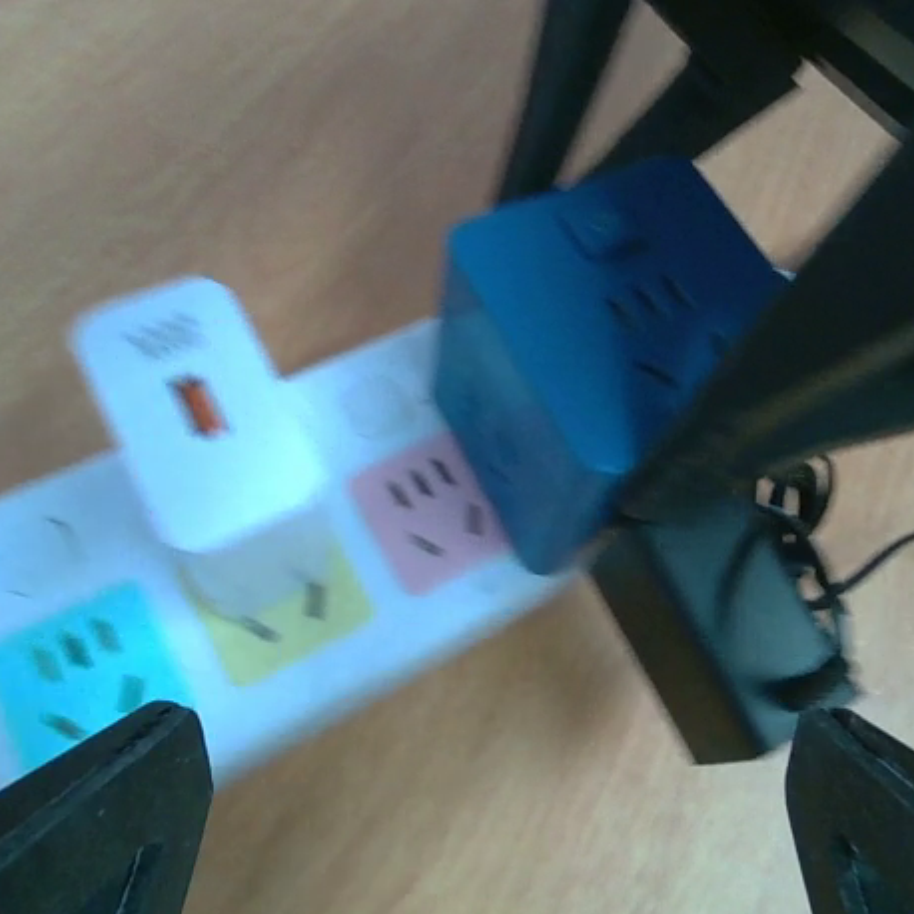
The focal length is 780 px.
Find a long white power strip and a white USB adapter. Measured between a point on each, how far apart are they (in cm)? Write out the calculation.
Long white power strip: pixel (28, 617), depth ≈ 16.4 cm
White USB adapter: pixel (224, 467), depth ≈ 13.1 cm
Difference in the image plane ≈ 6.2 cm
Depth difference = 16.4 - 13.1 = 3.3 cm
Straight-line distance = √(difference in the image plane² + depth difference²) = √(6.2² + 3.3²) = 7.0 cm
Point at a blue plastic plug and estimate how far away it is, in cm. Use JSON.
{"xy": [595, 298], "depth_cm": 14.6}
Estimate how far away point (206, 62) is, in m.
0.28
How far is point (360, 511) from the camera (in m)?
0.18
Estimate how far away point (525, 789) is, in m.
0.19
